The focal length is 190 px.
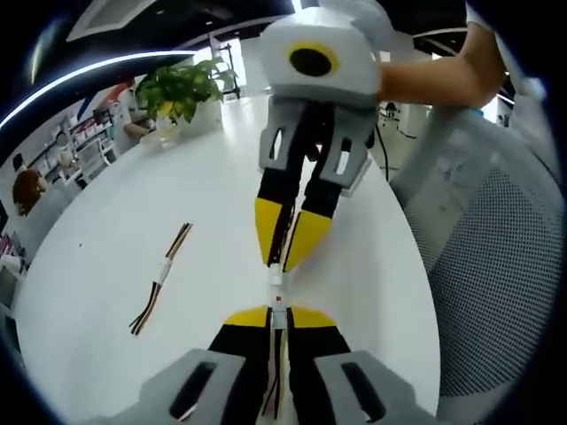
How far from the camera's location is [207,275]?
176 mm

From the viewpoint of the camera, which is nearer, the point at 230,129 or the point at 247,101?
the point at 230,129

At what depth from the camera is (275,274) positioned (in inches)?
5.31

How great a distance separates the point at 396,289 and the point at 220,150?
1.499 feet

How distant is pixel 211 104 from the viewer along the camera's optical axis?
0.55 m

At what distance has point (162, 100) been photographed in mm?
452

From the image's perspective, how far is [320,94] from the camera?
10.5 centimetres

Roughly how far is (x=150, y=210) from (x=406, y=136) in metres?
3.73

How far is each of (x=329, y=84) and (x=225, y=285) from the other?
0.18 m

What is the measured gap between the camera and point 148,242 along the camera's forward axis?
0.716ft

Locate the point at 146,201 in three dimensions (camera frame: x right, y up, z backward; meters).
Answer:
(-0.270, 0.036, -0.303)

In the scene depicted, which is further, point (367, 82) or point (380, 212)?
point (380, 212)

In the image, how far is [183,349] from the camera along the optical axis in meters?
0.12

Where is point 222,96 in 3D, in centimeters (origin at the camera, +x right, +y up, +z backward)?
(-23.2, 48.3, -59.7)

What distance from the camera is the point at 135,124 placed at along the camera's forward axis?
0.97 meters

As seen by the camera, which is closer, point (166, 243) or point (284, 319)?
point (284, 319)

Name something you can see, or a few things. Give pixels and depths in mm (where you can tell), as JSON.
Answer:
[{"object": "potted plant", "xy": [182, 93], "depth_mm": 466}, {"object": "white table", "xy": [107, 221]}, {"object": "mesh chair", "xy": [496, 266]}, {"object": "small white JST connector", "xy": [278, 299]}]

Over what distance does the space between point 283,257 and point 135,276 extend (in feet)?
0.63
